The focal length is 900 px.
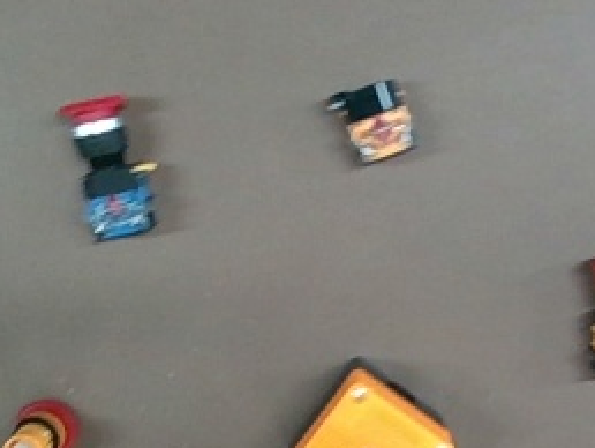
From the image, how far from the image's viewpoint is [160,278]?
1.846ft

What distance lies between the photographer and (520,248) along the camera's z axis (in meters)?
0.546

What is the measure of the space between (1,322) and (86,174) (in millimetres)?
115

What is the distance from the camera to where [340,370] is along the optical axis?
22.06 inches

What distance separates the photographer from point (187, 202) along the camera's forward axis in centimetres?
55.7

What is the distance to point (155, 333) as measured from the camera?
566 millimetres

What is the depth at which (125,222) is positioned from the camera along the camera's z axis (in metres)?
0.532

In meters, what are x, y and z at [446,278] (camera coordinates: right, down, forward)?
(0.093, 0.034, 0.551)

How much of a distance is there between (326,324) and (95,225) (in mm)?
148

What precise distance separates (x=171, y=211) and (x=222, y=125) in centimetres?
6.0

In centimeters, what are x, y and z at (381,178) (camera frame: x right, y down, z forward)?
(5.2, -2.6, 54.8)

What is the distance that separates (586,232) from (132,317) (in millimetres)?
286

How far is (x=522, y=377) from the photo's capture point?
553 mm

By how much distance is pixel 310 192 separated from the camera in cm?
55.2

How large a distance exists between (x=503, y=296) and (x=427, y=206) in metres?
0.074

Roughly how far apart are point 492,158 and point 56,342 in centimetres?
29.2

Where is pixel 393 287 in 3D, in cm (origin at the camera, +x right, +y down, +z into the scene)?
(6.0, 4.0, 55.3)

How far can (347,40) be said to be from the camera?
0.543m
